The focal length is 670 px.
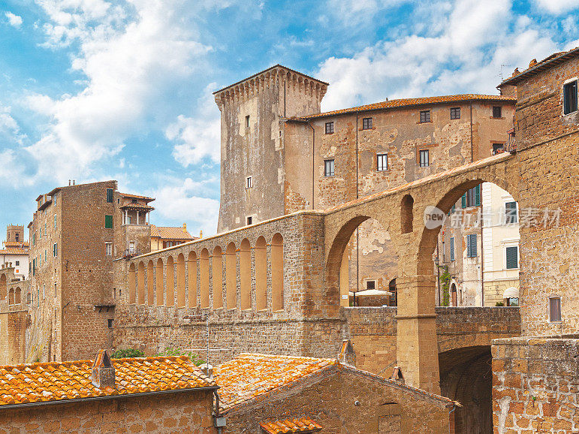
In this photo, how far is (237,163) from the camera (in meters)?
45.1

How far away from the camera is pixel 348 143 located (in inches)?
1601

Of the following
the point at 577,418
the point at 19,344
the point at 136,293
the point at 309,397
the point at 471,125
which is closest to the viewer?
the point at 577,418

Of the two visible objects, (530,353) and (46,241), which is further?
(46,241)

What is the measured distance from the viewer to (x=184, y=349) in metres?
36.2

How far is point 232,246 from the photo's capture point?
107ft

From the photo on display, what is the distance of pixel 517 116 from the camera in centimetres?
1972

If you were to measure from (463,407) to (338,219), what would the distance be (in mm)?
10538

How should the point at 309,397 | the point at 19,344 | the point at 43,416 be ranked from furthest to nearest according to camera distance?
the point at 19,344 > the point at 309,397 > the point at 43,416

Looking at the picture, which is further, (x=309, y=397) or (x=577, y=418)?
(x=309, y=397)

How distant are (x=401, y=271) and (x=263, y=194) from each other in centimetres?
2082

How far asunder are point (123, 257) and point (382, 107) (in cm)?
2211

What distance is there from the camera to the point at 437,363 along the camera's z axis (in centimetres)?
2125

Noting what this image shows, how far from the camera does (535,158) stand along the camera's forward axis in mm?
18809

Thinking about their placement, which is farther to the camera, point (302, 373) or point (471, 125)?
point (471, 125)

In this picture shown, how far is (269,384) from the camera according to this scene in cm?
1474

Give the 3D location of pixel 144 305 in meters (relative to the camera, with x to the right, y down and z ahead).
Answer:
(-9.49, 5.83, 43.94)

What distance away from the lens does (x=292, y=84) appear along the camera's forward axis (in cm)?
4225

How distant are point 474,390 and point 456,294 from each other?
9881 millimetres

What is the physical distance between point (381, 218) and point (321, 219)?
12.3 ft

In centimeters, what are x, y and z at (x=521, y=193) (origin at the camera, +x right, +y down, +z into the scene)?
(660, -67, 1907)

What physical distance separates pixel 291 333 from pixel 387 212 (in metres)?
6.64

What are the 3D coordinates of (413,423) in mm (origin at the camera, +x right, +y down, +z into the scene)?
(2853, 4747, 15452)
